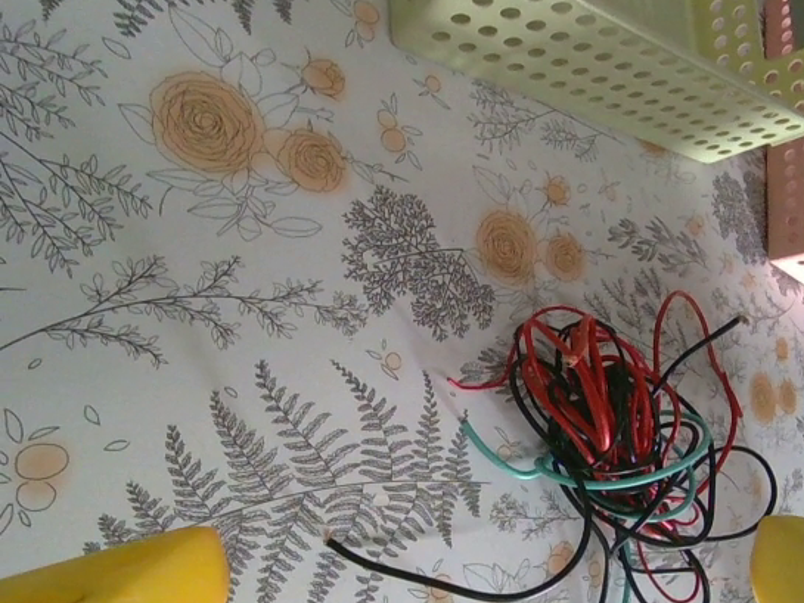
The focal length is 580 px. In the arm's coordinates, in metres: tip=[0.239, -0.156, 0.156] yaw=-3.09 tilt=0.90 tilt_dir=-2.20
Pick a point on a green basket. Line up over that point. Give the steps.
Green basket: at (664, 65)
Spot straight below the gripper: (238, 503)
Gap right in the image ≈ 0.169 m
Gap up in the image ≈ 0.206 m
Image right, in the arm's axes = (cos(yaw), sin(yaw)) = (cos(-3.09), sin(-3.09)) = (-0.999, -0.052)
Image up, in the arm's axes = (-sin(yaw), cos(yaw)) = (0.052, -0.999)
Move = gap right × image right + gap up × image up = 0.169 × (-0.999, -0.052) + 0.206 × (0.052, -0.999) = (-0.158, -0.215) m
New position = tip + move = (0.239, -0.156) + (-0.158, -0.215) = (0.081, -0.371) m
Length of the move = √((-0.158)² + (-0.215)²) = 0.267 m
Lined up already (within 0.02 m)? 0.267 ≥ 0.02, so no
